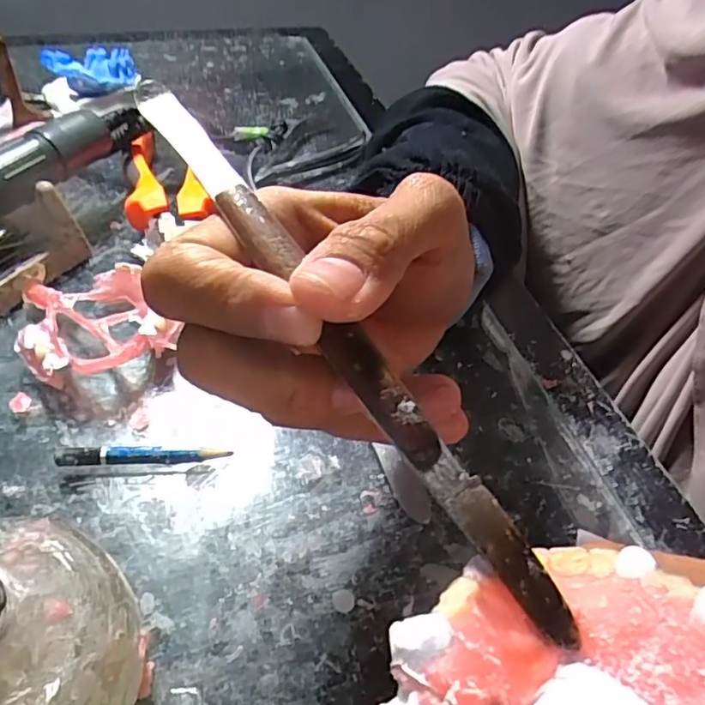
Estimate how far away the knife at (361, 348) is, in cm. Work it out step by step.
Edge pixels: (142, 83), (578, 645)
True size parallel to the image plane ~ 16.4 cm
Size in the image = sqrt((578 - 142)**2 + (645 - 83)**2) = 711 px
Focal length ~ 590 px
Depth = focal length * true size / size in the image = 590 * 16.4 / 711 = 13.6 cm
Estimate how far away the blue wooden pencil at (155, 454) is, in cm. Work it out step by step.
Edge pixels: (53, 457), (232, 453)
True size parallel to the image plane ~ 7.2 cm
Size in the image = sqrt((232 - 53)**2 + (457 - 453)**2) = 179 px
Depth = focal length * true size / size in the image = 590 * 7.2 / 179 = 23.7 cm
